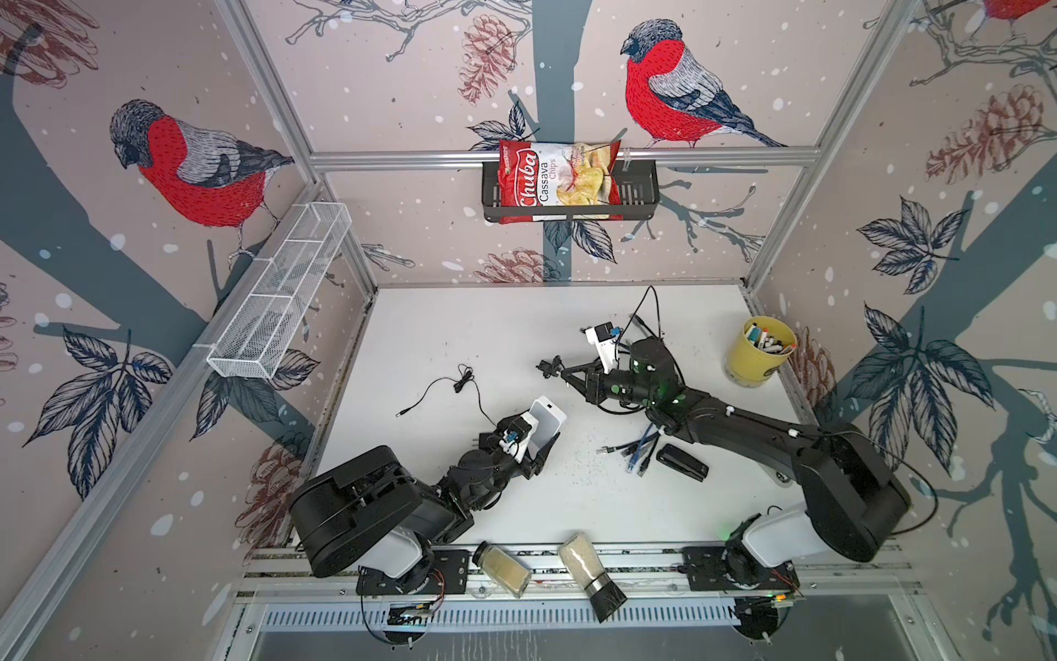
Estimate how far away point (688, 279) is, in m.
1.294
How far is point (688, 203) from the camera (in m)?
1.095
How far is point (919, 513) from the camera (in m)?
0.728
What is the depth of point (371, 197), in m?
1.066
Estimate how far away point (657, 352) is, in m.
0.661
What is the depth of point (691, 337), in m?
1.107
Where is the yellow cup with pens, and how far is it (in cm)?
(763, 343), 93.7 cm
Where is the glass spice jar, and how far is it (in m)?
(515, 579), 0.702 m
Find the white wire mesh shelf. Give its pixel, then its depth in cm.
(266, 320), 74.6 cm
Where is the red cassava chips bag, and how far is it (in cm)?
(531, 173), 90.6 cm
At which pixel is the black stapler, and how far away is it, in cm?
(671, 455), 85.6 cm
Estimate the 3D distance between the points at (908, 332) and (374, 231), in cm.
125.1
